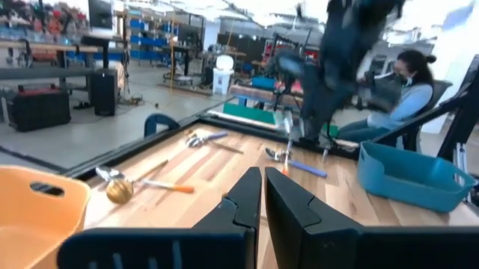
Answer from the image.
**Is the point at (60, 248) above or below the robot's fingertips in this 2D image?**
below

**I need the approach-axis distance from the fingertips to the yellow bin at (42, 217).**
14 cm

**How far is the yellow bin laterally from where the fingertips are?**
left by 25 cm

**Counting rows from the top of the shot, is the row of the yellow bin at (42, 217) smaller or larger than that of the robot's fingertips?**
larger

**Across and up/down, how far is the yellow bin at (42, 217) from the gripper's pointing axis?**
left by 25 cm / down by 13 cm

